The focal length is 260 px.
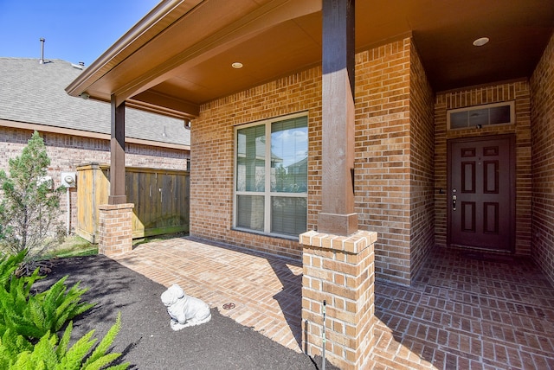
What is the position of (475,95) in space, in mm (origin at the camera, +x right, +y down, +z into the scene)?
(3576, -1613, 4668)

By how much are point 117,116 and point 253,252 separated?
3.48 meters

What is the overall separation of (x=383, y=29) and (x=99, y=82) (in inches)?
168

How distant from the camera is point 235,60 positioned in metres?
3.85

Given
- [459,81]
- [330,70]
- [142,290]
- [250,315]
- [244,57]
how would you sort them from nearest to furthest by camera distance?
[330,70] → [250,315] → [142,290] → [244,57] → [459,81]

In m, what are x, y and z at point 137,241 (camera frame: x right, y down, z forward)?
(-3.11, 1.26, 5.77)

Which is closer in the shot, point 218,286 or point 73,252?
point 218,286

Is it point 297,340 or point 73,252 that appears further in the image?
point 73,252

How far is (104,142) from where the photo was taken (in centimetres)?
806

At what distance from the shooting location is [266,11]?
2.44m

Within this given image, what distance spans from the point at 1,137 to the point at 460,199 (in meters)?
10.4

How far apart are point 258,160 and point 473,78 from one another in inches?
154

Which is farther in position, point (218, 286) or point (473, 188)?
point (473, 188)

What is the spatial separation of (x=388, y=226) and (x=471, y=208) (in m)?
2.65

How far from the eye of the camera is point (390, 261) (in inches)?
129

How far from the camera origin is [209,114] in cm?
578

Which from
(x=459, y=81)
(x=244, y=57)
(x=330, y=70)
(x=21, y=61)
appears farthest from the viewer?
(x=21, y=61)

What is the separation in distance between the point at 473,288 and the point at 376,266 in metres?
1.10

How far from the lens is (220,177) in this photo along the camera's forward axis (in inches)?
217

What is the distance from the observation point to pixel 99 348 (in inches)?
63.5

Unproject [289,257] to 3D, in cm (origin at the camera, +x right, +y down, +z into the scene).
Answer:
(21, 121, 433)

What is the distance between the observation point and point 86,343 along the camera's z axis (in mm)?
1622

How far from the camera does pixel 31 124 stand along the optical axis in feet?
21.7
